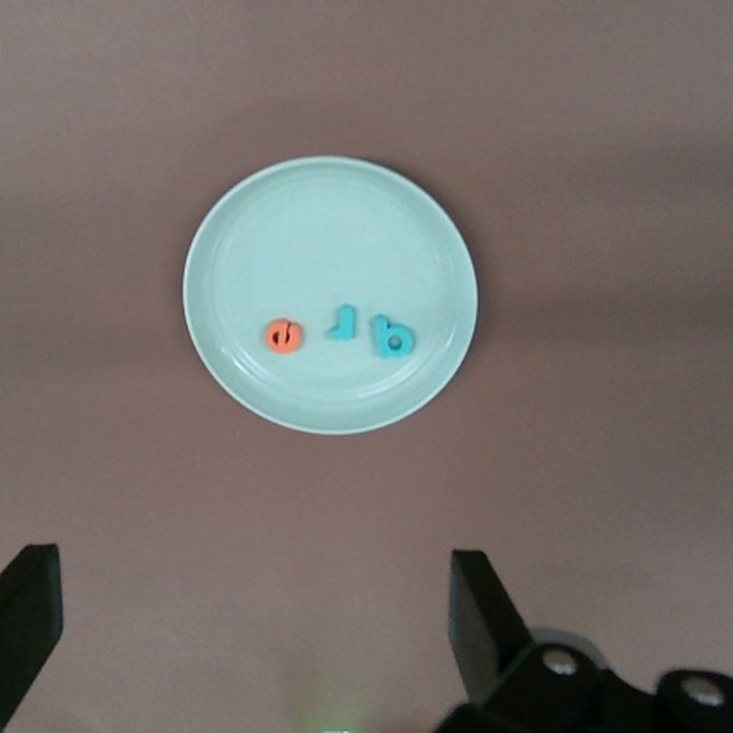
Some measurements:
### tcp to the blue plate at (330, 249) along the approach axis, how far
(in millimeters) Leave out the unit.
305

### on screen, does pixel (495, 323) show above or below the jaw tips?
above

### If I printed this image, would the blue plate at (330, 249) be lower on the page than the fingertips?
no

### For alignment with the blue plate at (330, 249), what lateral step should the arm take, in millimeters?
30 right

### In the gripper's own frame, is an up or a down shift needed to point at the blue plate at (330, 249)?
up

